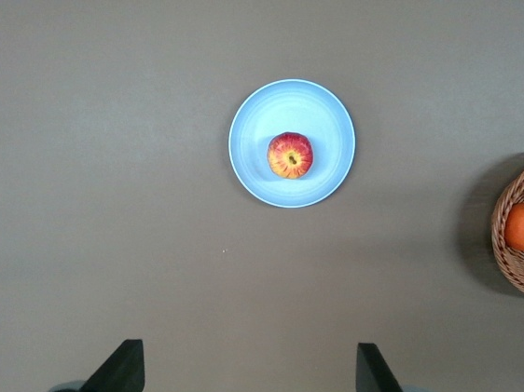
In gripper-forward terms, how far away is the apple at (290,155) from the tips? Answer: Roughly 38.0cm.
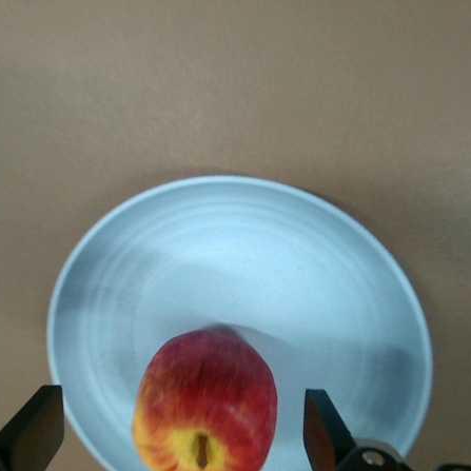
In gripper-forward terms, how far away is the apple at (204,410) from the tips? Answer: Roughly 0.9cm.
